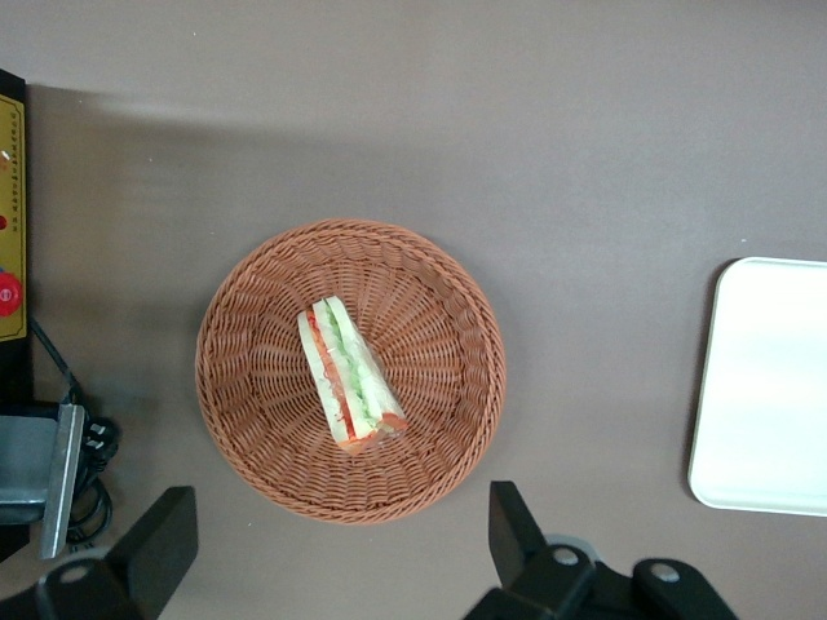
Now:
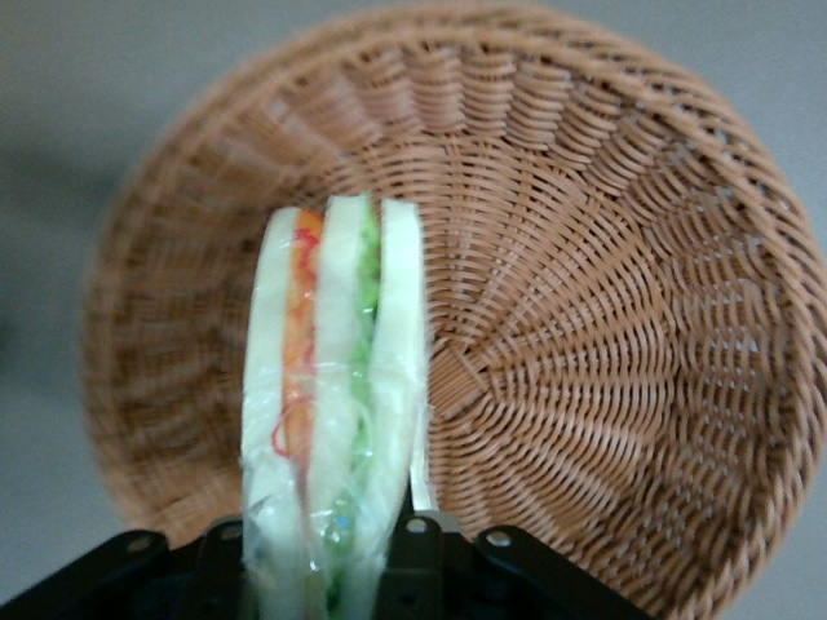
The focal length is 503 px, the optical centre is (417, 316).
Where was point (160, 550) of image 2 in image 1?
on the gripper
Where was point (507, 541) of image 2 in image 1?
on the gripper
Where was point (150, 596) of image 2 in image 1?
on the gripper
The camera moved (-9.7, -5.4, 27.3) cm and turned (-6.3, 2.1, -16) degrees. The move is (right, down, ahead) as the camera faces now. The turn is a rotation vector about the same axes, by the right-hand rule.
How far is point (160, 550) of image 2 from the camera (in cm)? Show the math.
In image 1: it moves with the camera, so can't triangulate
Depth by eye ≈ 10.3 cm
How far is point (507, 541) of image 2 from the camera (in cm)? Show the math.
In image 1: it moves with the camera, so can't triangulate
Depth by eye ≈ 11.0 cm
